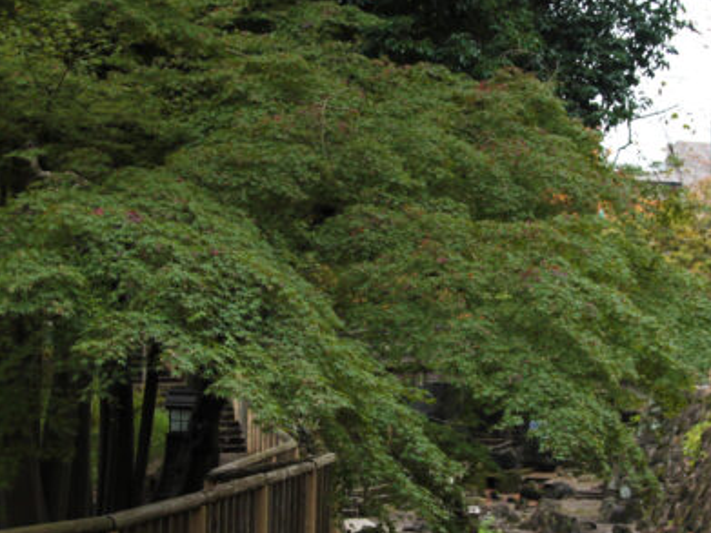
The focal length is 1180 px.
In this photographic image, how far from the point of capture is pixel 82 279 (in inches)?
236

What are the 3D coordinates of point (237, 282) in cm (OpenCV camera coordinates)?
(-65, 9, 653)

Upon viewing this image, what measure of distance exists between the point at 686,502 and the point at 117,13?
25988 mm

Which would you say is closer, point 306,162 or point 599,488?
point 306,162

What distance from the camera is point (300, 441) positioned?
8620mm

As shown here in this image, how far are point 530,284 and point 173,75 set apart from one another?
3448mm

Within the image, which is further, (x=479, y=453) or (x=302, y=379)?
(x=479, y=453)

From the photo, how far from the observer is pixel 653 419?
14.1 meters

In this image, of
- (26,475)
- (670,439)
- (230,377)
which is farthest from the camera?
(670,439)

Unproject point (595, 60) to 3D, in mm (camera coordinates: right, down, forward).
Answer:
(3765, -3212, 18549)

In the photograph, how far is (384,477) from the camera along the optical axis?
790 cm

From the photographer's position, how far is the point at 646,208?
42.9ft

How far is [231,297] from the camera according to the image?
646cm

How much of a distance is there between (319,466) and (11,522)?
3028 millimetres

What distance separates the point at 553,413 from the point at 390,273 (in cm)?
163

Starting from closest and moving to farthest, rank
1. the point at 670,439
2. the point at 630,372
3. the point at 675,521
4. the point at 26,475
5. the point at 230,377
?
the point at 230,377 → the point at 630,372 → the point at 26,475 → the point at 675,521 → the point at 670,439

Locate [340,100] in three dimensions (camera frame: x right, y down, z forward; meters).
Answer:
(-0.12, -1.36, 9.81)

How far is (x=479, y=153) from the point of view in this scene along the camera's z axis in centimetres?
1086

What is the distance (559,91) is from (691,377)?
8.88 metres

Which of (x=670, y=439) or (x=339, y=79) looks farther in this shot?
(x=670, y=439)

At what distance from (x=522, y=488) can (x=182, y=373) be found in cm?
3763

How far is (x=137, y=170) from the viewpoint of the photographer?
8301 millimetres

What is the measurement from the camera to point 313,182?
9.29 metres
